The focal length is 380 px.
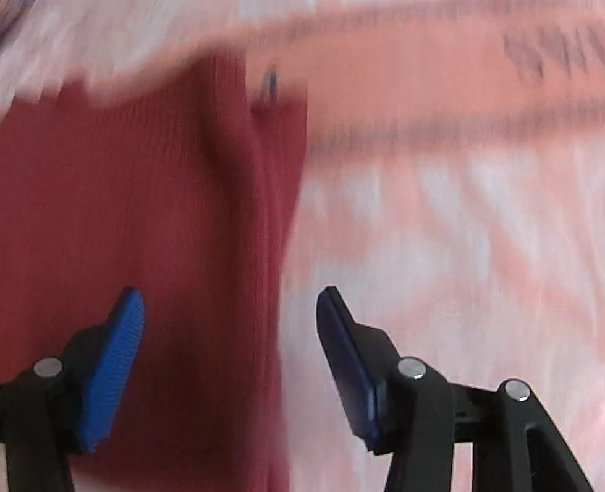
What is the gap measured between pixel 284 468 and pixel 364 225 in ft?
0.46

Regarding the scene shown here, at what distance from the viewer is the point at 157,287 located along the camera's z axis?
21.4 cm

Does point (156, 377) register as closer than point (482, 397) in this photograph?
No

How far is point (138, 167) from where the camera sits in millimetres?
239

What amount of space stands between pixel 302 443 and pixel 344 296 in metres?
0.08

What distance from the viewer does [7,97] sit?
338 millimetres

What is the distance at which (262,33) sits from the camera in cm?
27.0

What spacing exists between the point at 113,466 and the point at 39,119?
30.3cm

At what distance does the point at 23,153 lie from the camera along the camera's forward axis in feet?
0.90

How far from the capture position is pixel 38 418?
5.6 centimetres

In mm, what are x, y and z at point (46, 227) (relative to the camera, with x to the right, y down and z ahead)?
(-197, -11, 248)

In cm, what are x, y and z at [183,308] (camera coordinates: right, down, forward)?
(-6.6, 3.6, 20.6)

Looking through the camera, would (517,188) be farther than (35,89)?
No

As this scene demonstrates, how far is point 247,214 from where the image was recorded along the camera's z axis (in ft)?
0.68

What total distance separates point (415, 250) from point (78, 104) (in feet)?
0.95

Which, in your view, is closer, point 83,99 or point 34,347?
point 34,347

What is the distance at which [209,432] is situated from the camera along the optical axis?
18.3cm

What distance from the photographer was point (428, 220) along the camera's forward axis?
20.8 cm

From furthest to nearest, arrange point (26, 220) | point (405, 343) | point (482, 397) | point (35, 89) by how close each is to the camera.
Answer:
point (35, 89) → point (26, 220) → point (405, 343) → point (482, 397)

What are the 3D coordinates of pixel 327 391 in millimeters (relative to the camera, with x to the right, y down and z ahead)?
(15, 77, 193)

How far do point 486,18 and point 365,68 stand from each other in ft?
0.38

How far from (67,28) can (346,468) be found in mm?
532

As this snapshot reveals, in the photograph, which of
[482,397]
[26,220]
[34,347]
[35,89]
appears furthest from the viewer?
[35,89]
